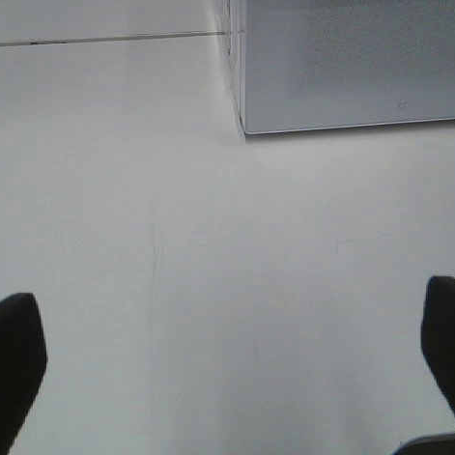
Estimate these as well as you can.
In the wrist camera image, does the gripper need to move up or down to point straight at the microwave @ 322,59? Return JSON. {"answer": "up"}
would 700 mm of forward travel leave the gripper short of the microwave @ 322,59
Return JSON. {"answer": false}
If I wanted my jaws lined up with the microwave @ 322,59, how far would I slide sideways? (Unit: mm) Return JSON. Use signs: + is right. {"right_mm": 91}
